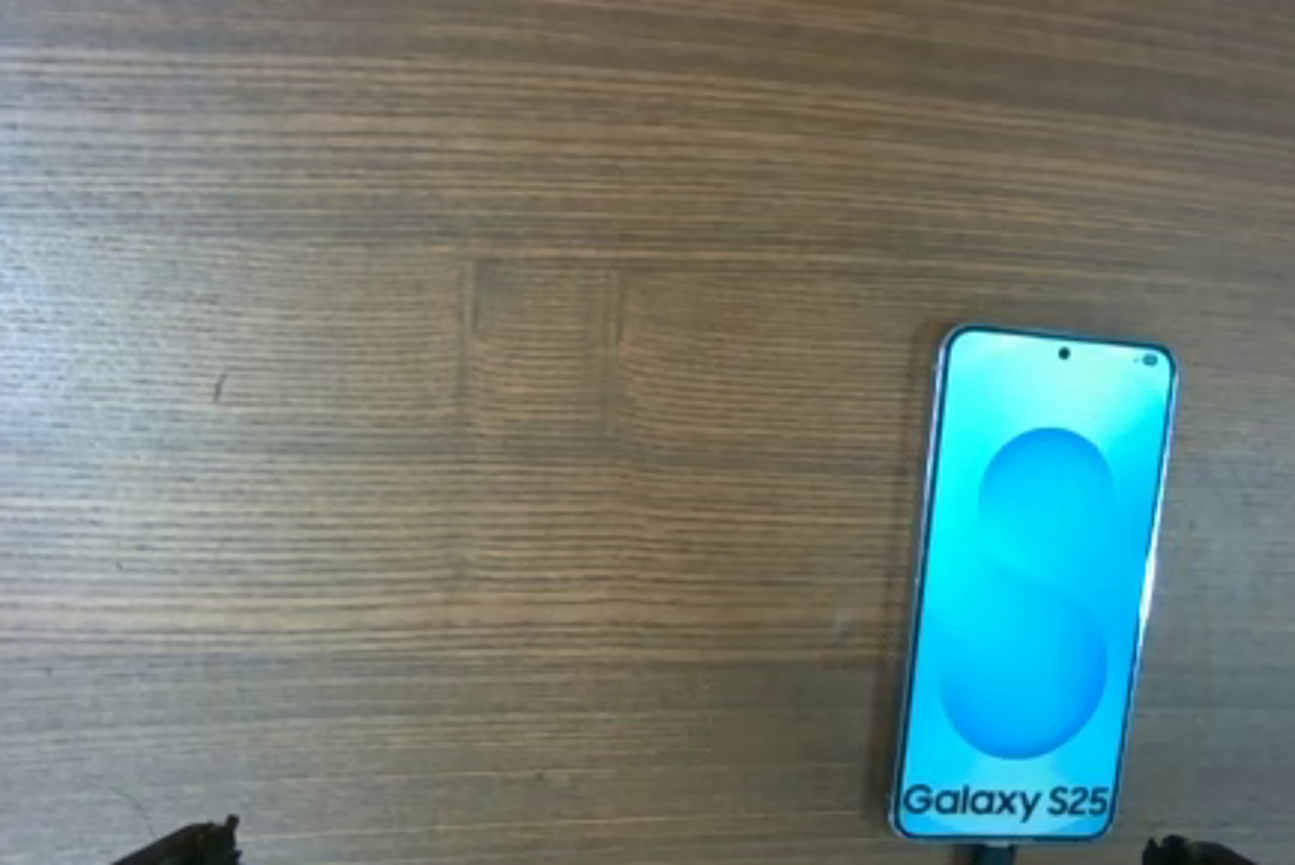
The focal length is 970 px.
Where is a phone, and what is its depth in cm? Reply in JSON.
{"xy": [1045, 483], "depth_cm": 26.8}
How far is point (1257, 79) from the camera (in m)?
0.273
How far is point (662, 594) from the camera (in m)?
0.262
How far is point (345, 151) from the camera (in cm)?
23.3
